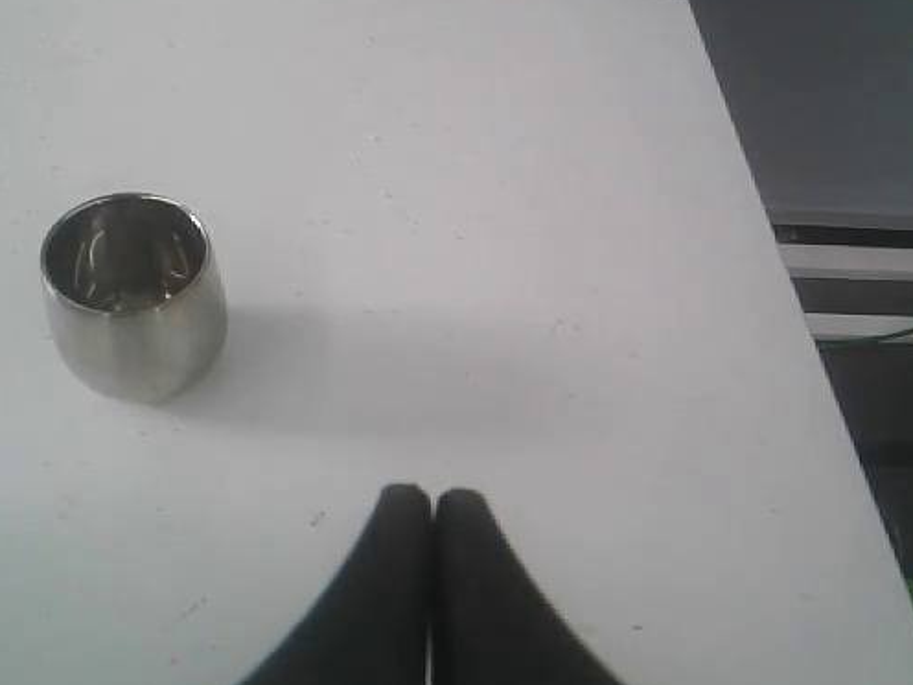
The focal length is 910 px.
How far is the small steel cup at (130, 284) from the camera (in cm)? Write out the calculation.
True size ~ 9.2 cm
Edge pixels: (108, 195), (159, 400)
Size in pixels = sqrt((159 - 108)**2 + (400 - 195)**2) = 211 px
Distance = focal length * true size / size in pixels = 910 * 9.2 / 211 = 39.7 cm
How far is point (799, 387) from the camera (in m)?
0.466
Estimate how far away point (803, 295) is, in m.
1.443
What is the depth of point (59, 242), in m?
0.381
